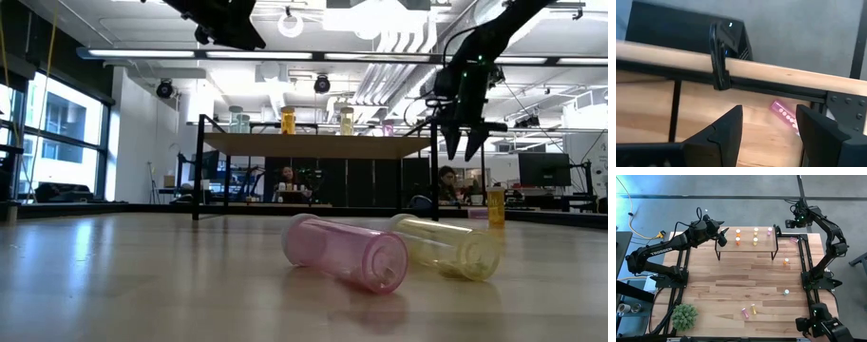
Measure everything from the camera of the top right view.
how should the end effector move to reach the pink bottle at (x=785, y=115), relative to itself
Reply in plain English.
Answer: 34 mm to the right, 78 mm down and 116 mm forward to reach the pink bottle at (x=785, y=115).
